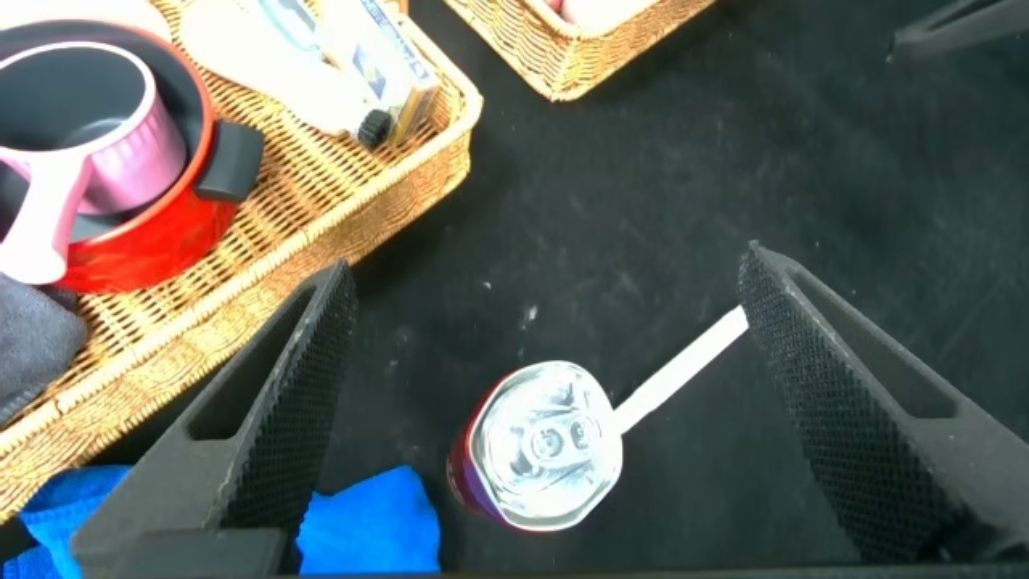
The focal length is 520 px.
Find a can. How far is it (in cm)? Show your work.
Location: (534, 464)
Endpoints: (497, 517), (593, 376)
Span in pixels = sqrt((593 - 497)^2 + (517 - 376)^2) = 171 px
Physical span: about 5.8 cm
Depth = focal length * physical span / span in pixels = 520 * 5.8 / 171 = 17.6 cm
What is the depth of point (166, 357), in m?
0.258
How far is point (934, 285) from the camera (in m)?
0.407
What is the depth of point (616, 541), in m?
0.303
